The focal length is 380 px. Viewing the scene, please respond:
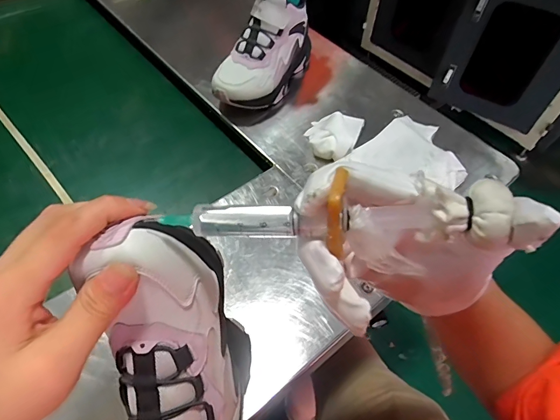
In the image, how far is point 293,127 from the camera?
23.77 inches

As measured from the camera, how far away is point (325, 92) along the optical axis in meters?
0.656

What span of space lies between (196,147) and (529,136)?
1.533 meters

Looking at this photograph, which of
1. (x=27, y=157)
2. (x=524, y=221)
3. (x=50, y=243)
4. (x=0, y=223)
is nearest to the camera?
(x=524, y=221)

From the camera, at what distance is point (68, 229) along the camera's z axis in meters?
0.193

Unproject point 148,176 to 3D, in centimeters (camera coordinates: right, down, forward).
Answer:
(-19.8, -5.0, 57.2)

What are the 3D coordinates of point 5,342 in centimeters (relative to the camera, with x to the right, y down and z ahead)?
(-12.8, 6.1, 17.9)

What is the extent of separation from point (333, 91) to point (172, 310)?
0.528 m

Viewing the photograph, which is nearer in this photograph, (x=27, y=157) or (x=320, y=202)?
(x=320, y=202)

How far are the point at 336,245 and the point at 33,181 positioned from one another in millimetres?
542

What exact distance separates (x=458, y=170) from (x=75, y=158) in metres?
0.570

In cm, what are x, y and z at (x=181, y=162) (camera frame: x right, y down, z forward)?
(-15.2, -7.3, 58.7)

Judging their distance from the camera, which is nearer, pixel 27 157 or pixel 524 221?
pixel 524 221

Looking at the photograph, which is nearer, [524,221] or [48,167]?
[524,221]

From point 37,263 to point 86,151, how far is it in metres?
0.464

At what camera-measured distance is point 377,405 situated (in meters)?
0.574

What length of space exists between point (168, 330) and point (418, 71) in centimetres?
180.6

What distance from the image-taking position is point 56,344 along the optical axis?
0.185 m

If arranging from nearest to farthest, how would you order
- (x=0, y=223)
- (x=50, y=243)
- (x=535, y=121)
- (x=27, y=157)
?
1. (x=50, y=243)
2. (x=0, y=223)
3. (x=27, y=157)
4. (x=535, y=121)

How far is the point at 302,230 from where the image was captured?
0.187m

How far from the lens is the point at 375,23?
1832 millimetres

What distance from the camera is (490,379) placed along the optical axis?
0.320 metres

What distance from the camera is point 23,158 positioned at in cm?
58.4
